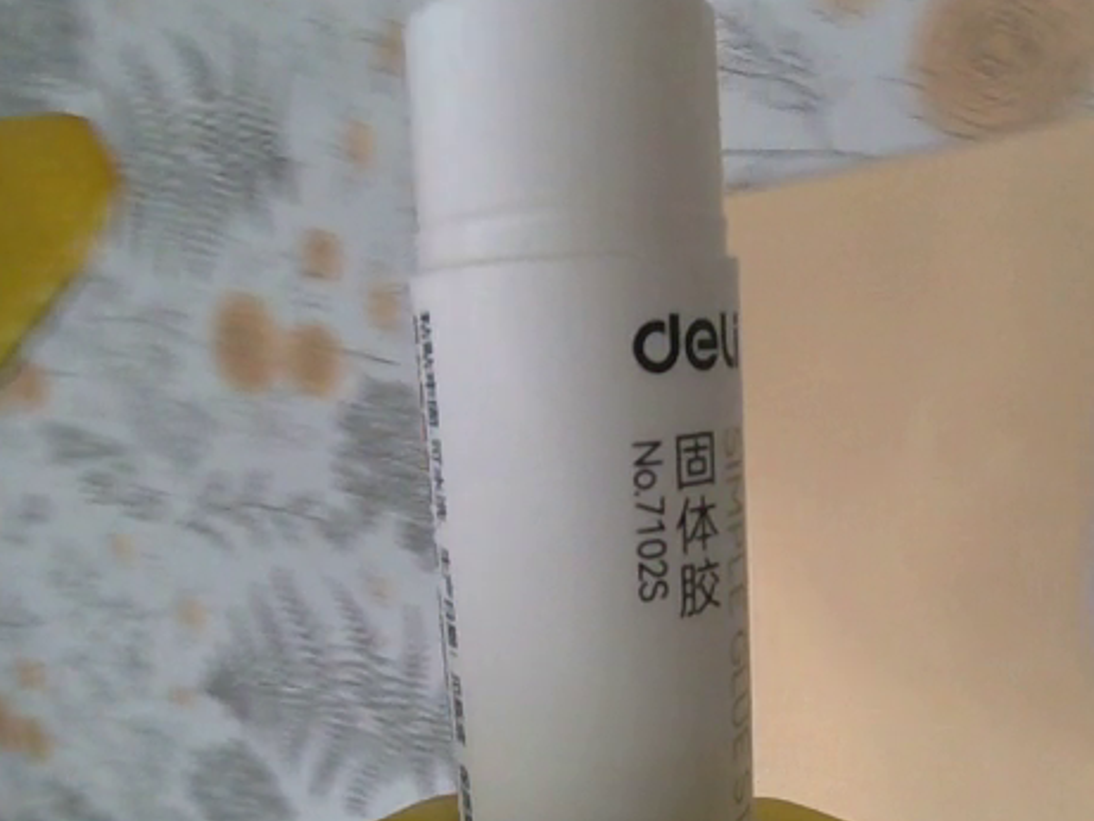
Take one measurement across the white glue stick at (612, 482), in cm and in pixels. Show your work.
Physical size ≈ 2.3 cm
Edge pixels: (431, 491), (742, 477)
Size in pixels = √((742 − 431)² + (491 − 477)²) = 311 px
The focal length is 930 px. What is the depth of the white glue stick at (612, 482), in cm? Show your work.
Distance = focal length × physical size ÷ size in pixels = 930 × 2.3 ÷ 311 = 6.9 cm
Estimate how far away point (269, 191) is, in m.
0.355
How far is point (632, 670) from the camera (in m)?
0.065
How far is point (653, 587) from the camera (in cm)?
6.5
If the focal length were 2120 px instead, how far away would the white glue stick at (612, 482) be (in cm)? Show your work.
Distance = focal length × physical size ÷ size in pixels = 2120 × 2.3 ÷ 311 = 15.7 cm
